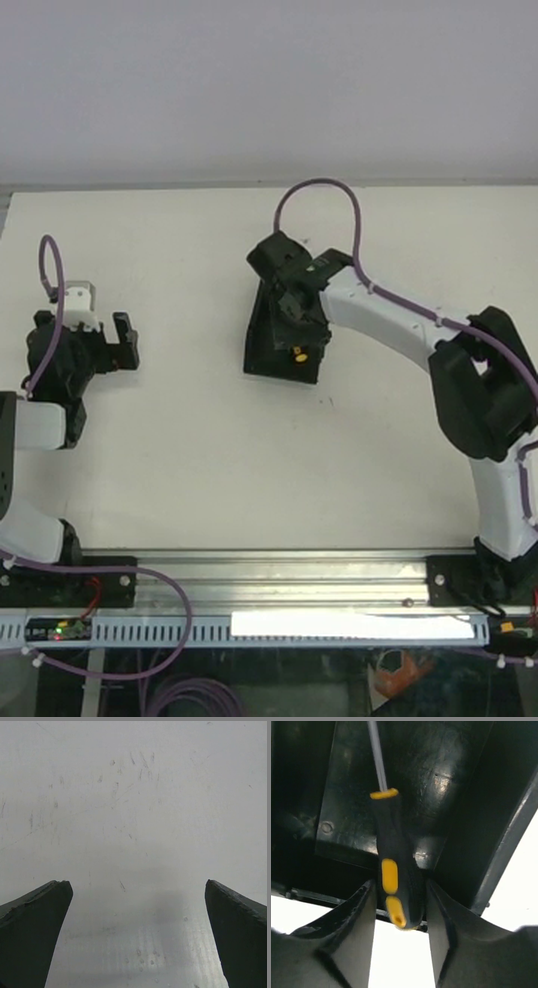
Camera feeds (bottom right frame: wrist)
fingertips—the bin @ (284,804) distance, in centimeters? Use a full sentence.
The bin @ (284,804) lies roughly 7.9cm from the fingertips.
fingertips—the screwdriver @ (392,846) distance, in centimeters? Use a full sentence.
The screwdriver @ (392,846) lies roughly 3.2cm from the fingertips.
